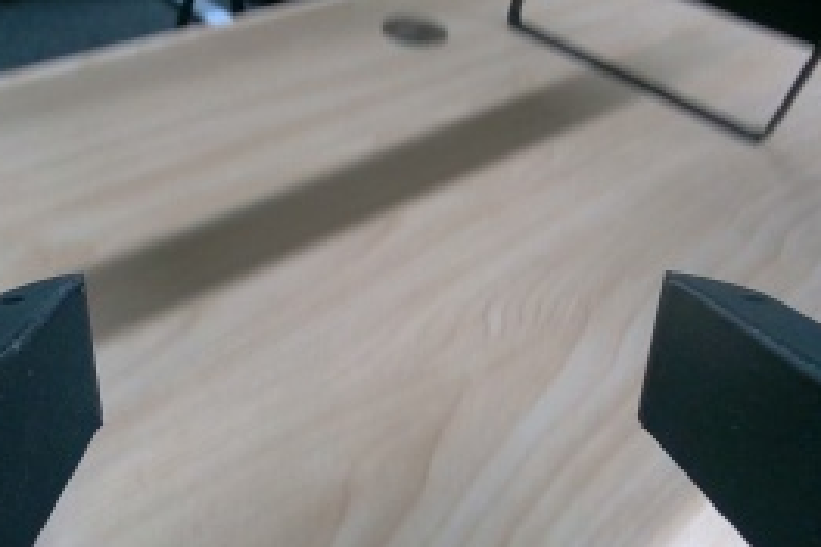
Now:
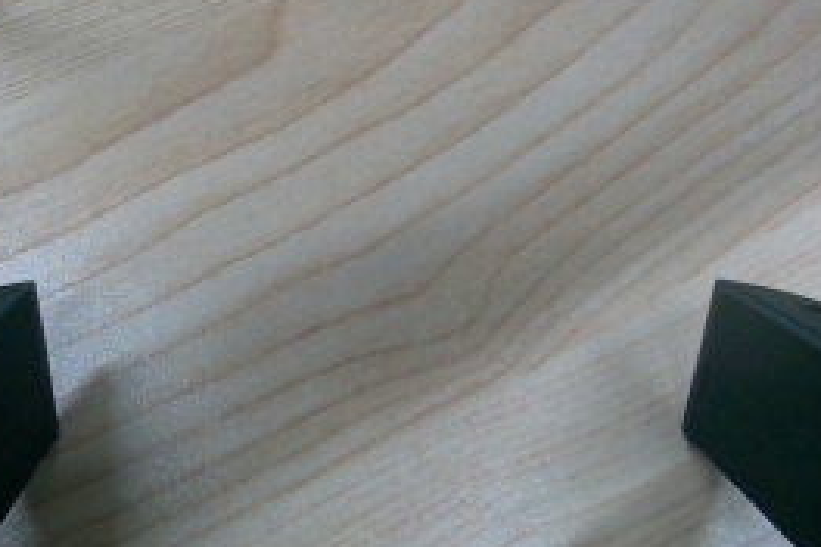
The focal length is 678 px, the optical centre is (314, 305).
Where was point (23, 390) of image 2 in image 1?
on the gripper
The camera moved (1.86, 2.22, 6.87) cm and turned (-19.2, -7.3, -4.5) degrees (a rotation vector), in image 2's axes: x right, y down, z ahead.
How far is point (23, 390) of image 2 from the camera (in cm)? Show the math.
Match in image 1: it moves with the camera, so can't triangulate
Depth ≈ 8.0 cm
